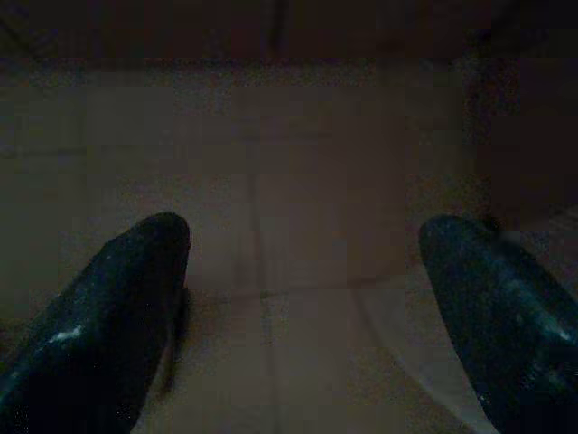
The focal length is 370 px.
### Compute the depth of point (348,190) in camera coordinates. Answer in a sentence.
That's 78.3 centimeters.

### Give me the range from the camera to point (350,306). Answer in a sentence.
Its depth is about 73.2 centimeters.

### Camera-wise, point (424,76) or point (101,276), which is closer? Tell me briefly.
Point (101,276).

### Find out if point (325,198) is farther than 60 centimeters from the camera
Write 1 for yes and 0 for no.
1

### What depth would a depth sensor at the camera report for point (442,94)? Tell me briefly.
Depth: 82.4 centimeters.

